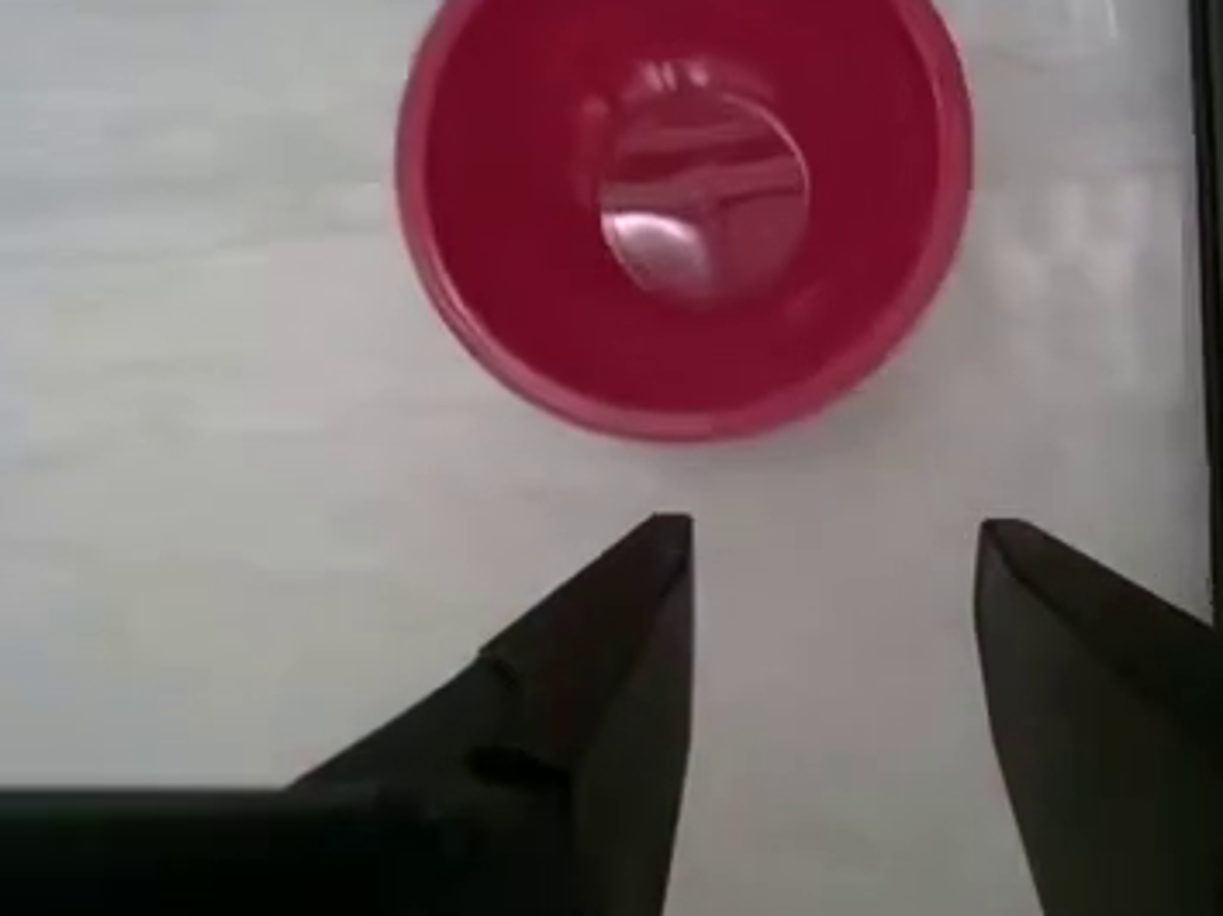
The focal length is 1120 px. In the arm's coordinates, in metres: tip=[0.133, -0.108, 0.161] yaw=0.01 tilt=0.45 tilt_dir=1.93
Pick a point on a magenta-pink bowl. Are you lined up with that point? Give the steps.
Magenta-pink bowl: at (685, 157)
Spot straight below the gripper: (869, 490)
Offset right in the image ≈ -0.045 m
Offset up in the image ≈ 0.084 m
Image right, in the arm's axes = (cos(yaw), sin(yaw)) = (cos(0.01), sin(0.01)) = (1.000, 0.010)
Image up, in the arm's axes = (-sin(yaw), cos(yaw)) = (-0.010, 1.000)
Move = offset right * image right + offset up * image up = -0.045 * (1.000, 0.010) + 0.084 * (-0.010, 1.000) = (-0.046, 0.084) m
New position = tip + move = (0.133, -0.108) + (-0.046, 0.084) = (0.087, -0.024) m
Length of the move = sqrt((-0.046)^2 + 0.084^2) = 0.096 m
Lined up (within 0.02 m)? 0.096 >= 0.02, so no
